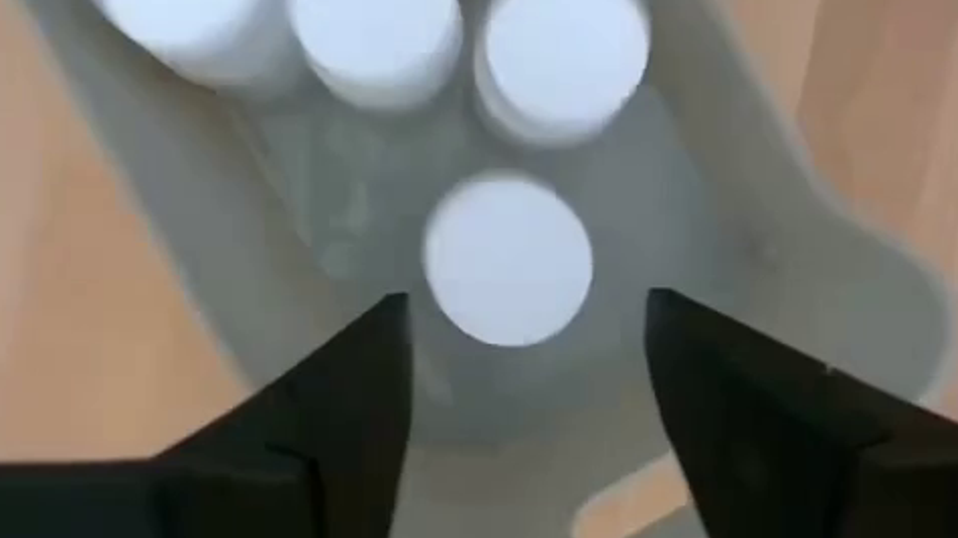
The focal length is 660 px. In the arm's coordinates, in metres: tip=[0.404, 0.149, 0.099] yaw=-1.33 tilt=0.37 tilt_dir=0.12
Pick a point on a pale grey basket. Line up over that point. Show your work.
Pale grey basket: at (783, 263)
Spot straight below the gripper: (506, 290)
Gap right in the image ≈ 0.098 m
Gap up in the image ≈ 0.000 m
Image right, in the arm's axes = (cos(yaw), sin(yaw)) = (cos(-1.33), sin(-1.33)) = (0.238, -0.971)
Image up, in the arm's axes = (-sin(yaw), cos(yaw)) = (0.971, 0.238)
Move = gap right × image right + gap up × image up = 0.098 × (0.238, -0.971) + 0.000 × (0.971, 0.238) = (0.023, -0.095) m
Goal = tip + move = (0.404, 0.149) + (0.023, -0.095) = (0.427, 0.054) m
Distance to move = √(0.023² + (-0.095)²) = 0.098 m
Lined up before the move (within 0.02 m)? 0.098 ≥ 0.02, so no
